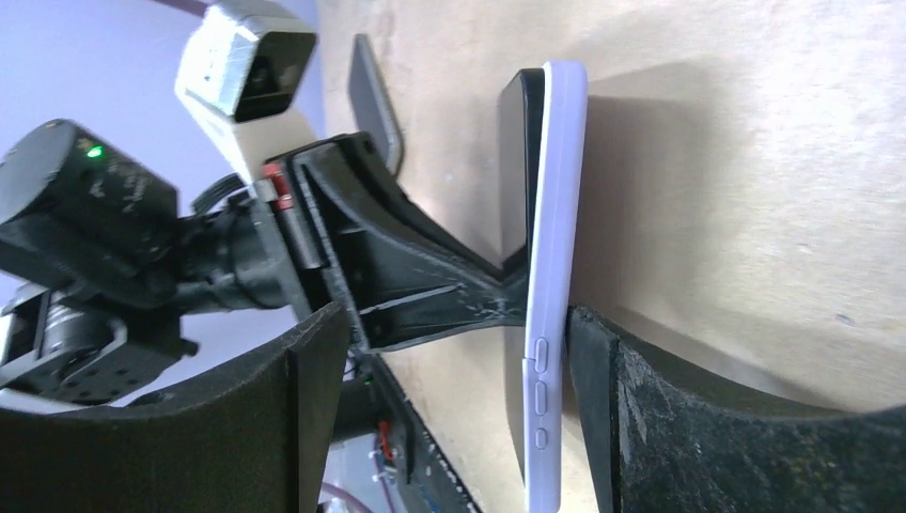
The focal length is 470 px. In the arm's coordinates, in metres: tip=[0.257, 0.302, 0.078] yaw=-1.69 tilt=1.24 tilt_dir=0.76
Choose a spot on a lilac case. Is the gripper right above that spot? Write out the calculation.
Lilac case: pixel (564, 72)
Where the gripper would land: (617, 286)
Gap right in the picture ~ 0.019 m (measured in the arm's xy plane; from this camera angle, the point appears left of the landing spot)
Gap up in the picture ~ 0.072 m
Picture right, in the arm's axes = (cos(yaw), sin(yaw)) = (cos(-1.69), sin(-1.69)) = (-0.119, -0.993)
Picture up, in the arm's axes = (-sin(yaw), cos(yaw)) = (0.993, -0.119)
Move = gap right * picture right + gap up * picture up = 0.019 * (-0.119, -0.993) + 0.072 * (0.993, -0.119) = (0.069, -0.027) m
Goal = tip + move = (0.257, 0.302) + (0.069, -0.027) = (0.326, 0.275) m
Distance to move = sqrt(0.069**2 + (-0.027)**2) = 0.074 m
Lined up (within 0.02 m)? 0.074 >= 0.02, so no
